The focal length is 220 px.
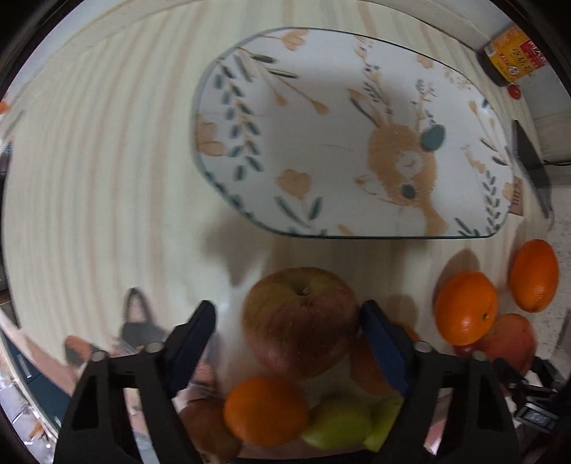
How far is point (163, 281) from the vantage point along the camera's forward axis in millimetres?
145

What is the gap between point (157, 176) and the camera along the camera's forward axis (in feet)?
0.442

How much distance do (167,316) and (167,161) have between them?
11.8cm

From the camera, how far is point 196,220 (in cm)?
13.9

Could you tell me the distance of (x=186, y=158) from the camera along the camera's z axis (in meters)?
0.132

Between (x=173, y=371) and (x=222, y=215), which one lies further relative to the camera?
(x=222, y=215)

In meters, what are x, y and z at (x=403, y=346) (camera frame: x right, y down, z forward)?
(0.046, 0.042, 0.072)

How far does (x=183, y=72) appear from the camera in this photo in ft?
0.401

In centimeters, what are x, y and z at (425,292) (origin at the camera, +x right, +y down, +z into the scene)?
(10.3, 3.8, 13.8)

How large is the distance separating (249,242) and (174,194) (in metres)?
0.064

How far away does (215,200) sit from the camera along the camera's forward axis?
137 millimetres

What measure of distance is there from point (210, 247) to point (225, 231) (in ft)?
0.051

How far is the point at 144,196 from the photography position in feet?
0.449

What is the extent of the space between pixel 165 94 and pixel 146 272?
144 millimetres

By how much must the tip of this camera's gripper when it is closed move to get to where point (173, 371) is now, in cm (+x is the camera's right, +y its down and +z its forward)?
(-4.0, 1.1, -7.1)

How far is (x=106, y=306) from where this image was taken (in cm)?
15.1

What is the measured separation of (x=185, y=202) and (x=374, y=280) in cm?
14.0

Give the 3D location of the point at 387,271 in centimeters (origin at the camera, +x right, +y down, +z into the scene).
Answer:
(6.8, 2.0, 13.7)

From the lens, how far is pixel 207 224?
0.139 metres

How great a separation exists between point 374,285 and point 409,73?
15.7 centimetres

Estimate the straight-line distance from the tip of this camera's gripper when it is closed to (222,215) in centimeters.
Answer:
6.8
